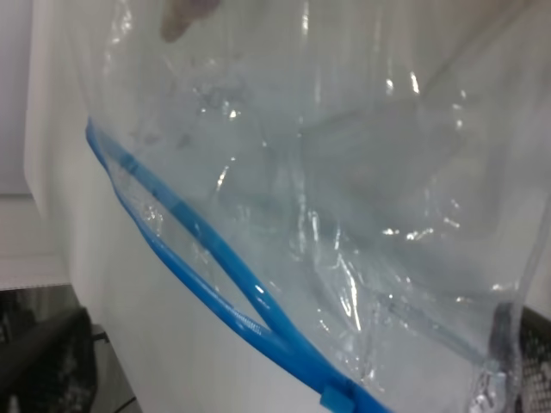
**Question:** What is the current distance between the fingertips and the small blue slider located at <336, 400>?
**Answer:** roughly 38 mm

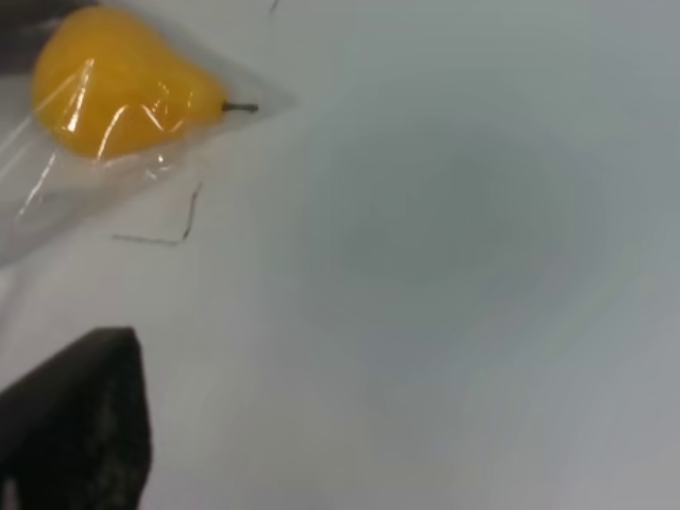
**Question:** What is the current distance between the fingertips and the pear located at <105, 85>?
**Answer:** roughly 400 mm

